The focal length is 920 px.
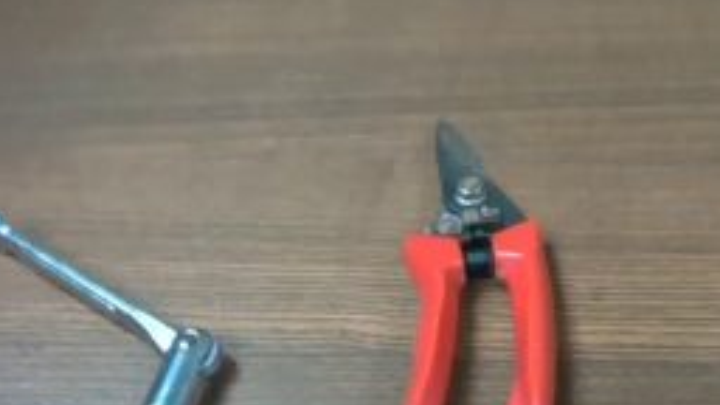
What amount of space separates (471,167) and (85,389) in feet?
0.540

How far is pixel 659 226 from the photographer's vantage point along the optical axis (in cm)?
34.2

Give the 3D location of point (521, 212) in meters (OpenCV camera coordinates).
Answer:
(0.064, 0.004, 0.358)

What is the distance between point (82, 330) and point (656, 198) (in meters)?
0.219

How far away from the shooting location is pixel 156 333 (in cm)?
33.5

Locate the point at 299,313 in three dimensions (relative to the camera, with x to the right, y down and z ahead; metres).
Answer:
(-0.020, 0.039, 0.339)

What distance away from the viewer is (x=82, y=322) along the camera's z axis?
0.353 metres

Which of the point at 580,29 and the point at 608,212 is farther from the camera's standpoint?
the point at 580,29

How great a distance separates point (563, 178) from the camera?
1.222 ft

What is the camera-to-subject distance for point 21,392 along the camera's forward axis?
1.090 feet

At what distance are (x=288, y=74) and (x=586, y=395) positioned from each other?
0.774 feet

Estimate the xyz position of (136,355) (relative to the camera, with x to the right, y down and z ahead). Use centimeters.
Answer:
(-7.4, 5.2, 33.7)

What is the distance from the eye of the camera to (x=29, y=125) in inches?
18.00

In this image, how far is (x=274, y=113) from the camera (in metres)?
0.436

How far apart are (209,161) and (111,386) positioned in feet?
0.393

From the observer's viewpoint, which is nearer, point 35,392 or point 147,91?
point 35,392

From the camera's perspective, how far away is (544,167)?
14.92 inches

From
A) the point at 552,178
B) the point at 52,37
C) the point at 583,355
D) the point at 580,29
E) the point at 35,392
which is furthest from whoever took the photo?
the point at 52,37

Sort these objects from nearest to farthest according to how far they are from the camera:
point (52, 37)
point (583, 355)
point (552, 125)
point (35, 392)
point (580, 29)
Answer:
1. point (583, 355)
2. point (35, 392)
3. point (552, 125)
4. point (580, 29)
5. point (52, 37)

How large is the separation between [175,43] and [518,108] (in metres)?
0.192

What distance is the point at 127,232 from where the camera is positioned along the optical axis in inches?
15.26

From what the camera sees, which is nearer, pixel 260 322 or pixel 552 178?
pixel 260 322

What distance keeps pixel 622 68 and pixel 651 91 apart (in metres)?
0.023
